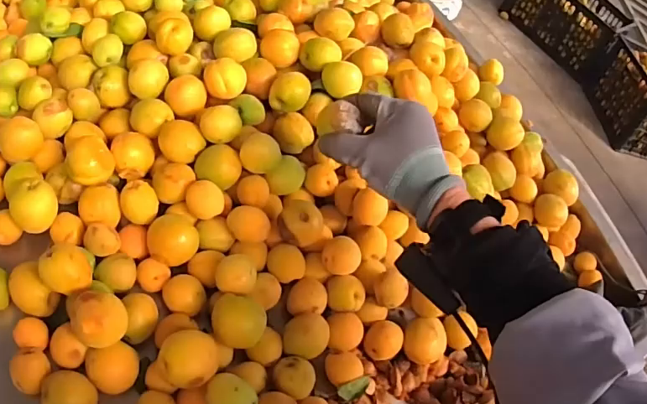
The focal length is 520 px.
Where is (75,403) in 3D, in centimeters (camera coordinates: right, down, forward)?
(-20.3, 17.4, 37.7)

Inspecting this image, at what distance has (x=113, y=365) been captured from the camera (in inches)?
16.17

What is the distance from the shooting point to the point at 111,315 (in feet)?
1.297

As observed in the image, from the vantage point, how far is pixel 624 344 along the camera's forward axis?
0.912 feet

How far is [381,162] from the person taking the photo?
427 mm

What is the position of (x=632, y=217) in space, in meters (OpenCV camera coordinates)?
(1.006, 0.056, 1.458)

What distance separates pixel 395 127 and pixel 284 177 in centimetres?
17.9

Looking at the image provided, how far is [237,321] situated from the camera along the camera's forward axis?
0.450m

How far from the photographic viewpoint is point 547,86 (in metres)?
1.764

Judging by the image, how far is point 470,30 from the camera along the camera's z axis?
189.2cm

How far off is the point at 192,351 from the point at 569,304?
0.954ft

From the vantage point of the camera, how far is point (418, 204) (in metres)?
0.418

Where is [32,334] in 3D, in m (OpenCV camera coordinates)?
(-0.262, 0.125, 0.408)

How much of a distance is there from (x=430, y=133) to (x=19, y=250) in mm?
441

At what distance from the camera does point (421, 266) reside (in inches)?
16.96
